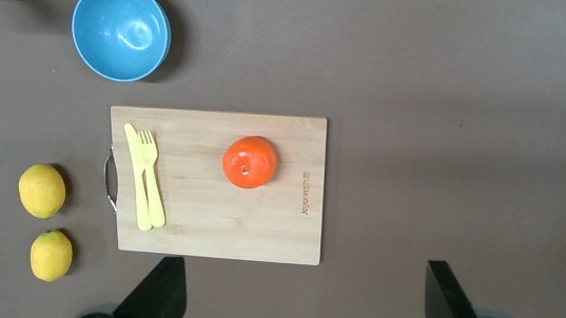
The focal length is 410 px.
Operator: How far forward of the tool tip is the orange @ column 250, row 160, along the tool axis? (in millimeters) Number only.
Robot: 402
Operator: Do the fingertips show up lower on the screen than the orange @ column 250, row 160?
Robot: yes
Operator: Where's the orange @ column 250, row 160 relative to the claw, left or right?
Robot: left
